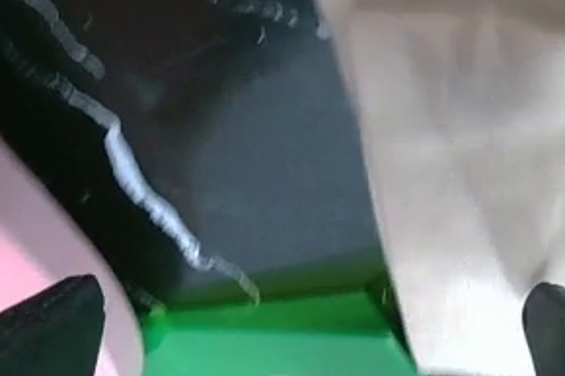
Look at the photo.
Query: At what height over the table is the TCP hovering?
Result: Roughly 2.6 centimeters.
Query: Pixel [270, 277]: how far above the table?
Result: Roughly 0.0 centimeters.
